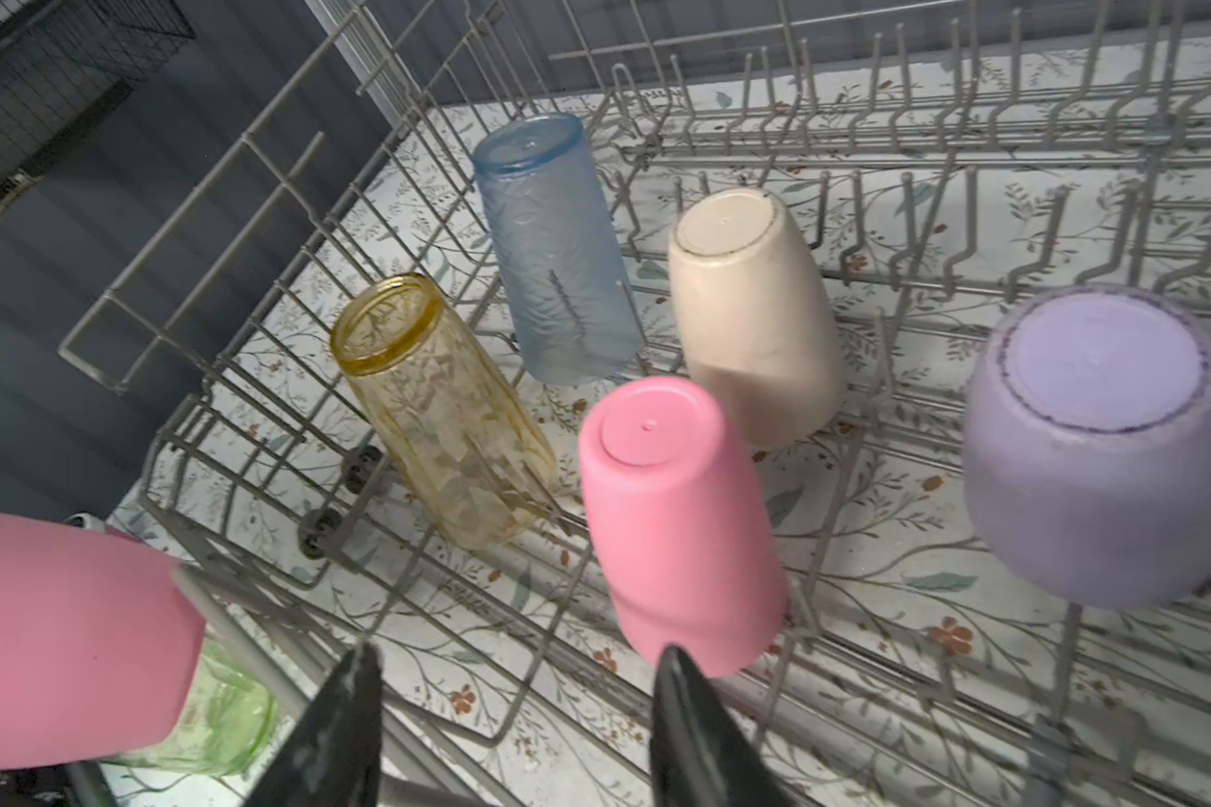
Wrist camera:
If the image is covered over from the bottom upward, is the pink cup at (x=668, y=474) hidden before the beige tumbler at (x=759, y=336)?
Yes.

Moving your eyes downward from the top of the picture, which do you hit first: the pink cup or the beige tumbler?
The beige tumbler.

